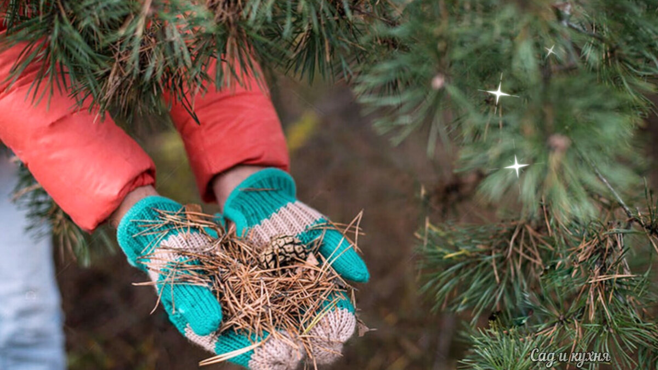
Prompt: What is the real-world size of the ribbed knit cuff at x=259, y=197 at its longest? Give it in millimetres. Reply in plain English.
Response: Judging from the image, the ribbed knit cuff at x=259, y=197 is about 69 mm long.

Prompt: Estimate, in the real 3D scene, the distance from the knitted mitten at x=308, y=225 to the ribbed knit cuff at x=259, y=197. Give it in millimetres. Reply in plain English.
Response: The vector from the knitted mitten at x=308, y=225 to the ribbed knit cuff at x=259, y=197 has a length of 58 mm.

Prompt: what depth is the ribbed knit cuff at x=259, y=197 at
Give it in millimetres. Reply in plain English.
Response: The scene depth at the ribbed knit cuff at x=259, y=197 is 739 mm.

